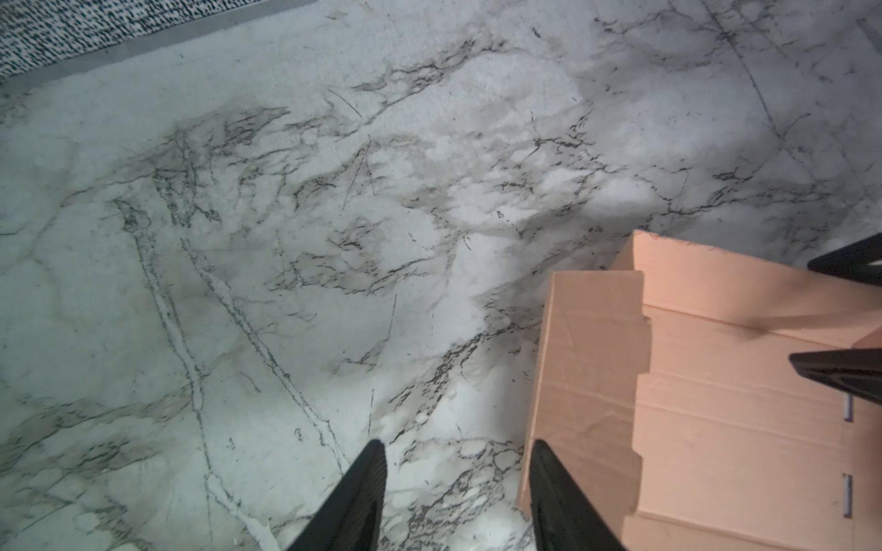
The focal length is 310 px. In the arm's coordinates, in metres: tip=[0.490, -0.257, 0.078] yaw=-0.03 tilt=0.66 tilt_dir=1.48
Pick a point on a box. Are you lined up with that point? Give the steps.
Box: at (715, 452)
Spot straight below the gripper: (445, 409)
Offset right in the image ≈ 0.139 m
Offset up in the image ≈ -0.021 m
Image right, in the arm's axes = (cos(yaw), sin(yaw)) = (cos(-0.03), sin(-0.03)) = (1.000, -0.030)
Image up, in the arm's axes = (-sin(yaw), cos(yaw)) = (0.030, 1.000)
Move = offset right · image right + offset up · image up = 0.139 · (1.000, -0.030) + (-0.021) · (0.030, 1.000) = (0.138, -0.025) m
Goal = tip + move = (0.490, -0.257) + (0.138, -0.025) = (0.628, -0.282) m
Distance to move = √(0.138² + (-0.025)²) = 0.140 m
Lined up (within 0.02 m)? 0.140 ≥ 0.02, so no
